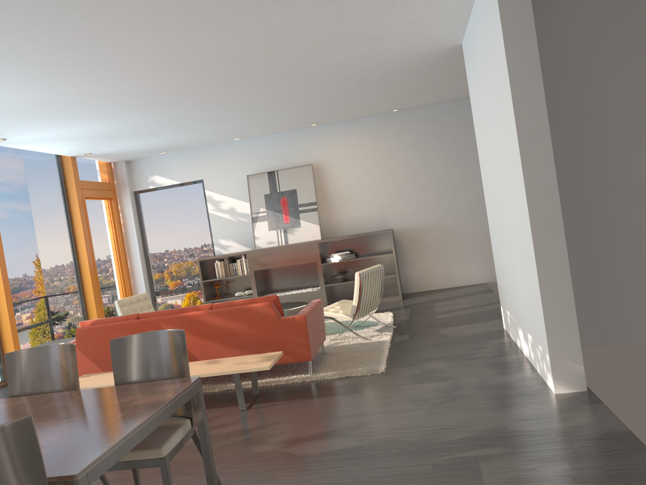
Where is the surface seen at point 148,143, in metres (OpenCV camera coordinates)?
(-2.81, -1.52, 9.01)

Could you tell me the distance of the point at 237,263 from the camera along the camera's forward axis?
31.5 feet

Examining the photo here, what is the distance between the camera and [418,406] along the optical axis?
4.15 meters

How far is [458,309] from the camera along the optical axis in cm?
765

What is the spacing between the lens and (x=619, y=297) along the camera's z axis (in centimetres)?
485

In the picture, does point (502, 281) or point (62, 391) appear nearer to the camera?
point (62, 391)

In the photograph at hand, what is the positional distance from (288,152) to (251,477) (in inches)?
286

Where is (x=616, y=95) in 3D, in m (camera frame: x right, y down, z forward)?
(2.50, -1.21, 4.77)

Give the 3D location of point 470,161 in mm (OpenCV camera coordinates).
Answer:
(2507, -1296, 9520)

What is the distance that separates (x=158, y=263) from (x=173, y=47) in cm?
641

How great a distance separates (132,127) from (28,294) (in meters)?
2.81

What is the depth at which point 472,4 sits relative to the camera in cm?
493

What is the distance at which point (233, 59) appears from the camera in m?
5.42

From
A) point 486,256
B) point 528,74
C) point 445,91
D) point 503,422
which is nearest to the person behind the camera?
point 503,422

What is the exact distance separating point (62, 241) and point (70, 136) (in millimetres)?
2011

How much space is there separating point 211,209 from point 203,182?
0.53 meters

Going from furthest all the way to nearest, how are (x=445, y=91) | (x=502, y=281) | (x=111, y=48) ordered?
(x=445, y=91), (x=502, y=281), (x=111, y=48)

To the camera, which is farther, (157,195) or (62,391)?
(157,195)

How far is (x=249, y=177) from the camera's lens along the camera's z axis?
10004 millimetres

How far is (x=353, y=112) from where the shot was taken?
915 cm

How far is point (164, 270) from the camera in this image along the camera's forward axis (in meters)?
10.6

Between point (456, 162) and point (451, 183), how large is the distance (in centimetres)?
36

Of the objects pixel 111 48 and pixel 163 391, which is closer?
pixel 163 391
